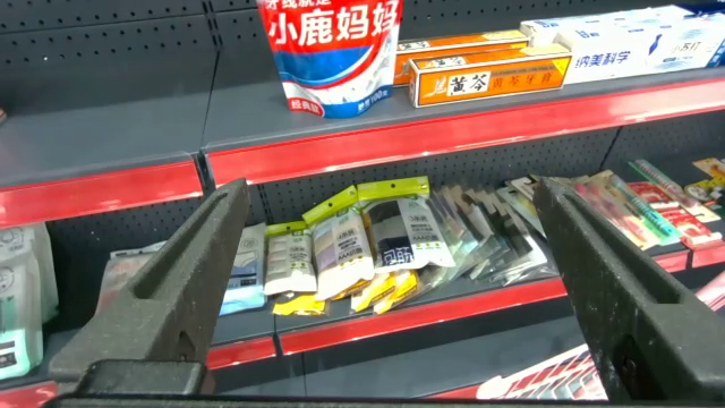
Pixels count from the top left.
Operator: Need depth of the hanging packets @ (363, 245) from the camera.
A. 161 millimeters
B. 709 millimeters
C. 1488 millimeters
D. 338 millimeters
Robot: B. 709 millimeters
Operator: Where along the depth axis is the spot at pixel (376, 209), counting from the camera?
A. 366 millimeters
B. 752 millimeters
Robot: B. 752 millimeters
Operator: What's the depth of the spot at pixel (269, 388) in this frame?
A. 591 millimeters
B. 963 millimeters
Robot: B. 963 millimeters
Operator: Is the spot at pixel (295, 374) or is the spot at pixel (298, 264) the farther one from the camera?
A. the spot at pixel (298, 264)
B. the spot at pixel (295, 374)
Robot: B. the spot at pixel (295, 374)
